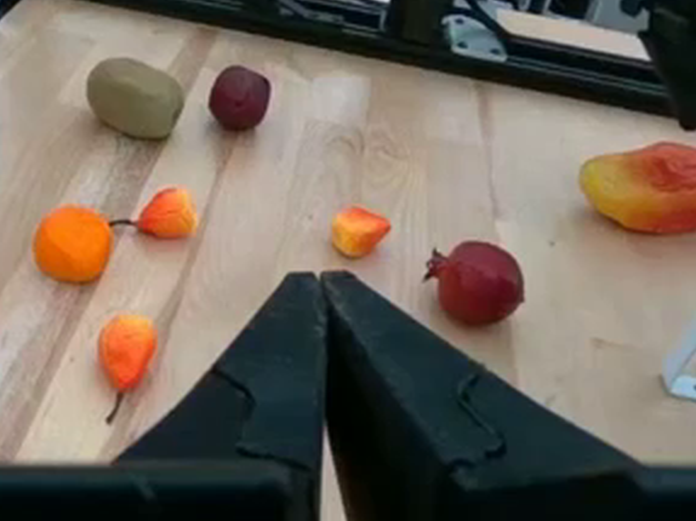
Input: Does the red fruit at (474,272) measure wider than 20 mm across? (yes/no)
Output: Yes
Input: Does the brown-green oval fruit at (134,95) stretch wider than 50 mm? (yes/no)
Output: Yes
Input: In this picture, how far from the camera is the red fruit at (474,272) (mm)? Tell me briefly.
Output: Around 436 mm.
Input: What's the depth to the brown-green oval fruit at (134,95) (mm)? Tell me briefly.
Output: Depth: 543 mm.
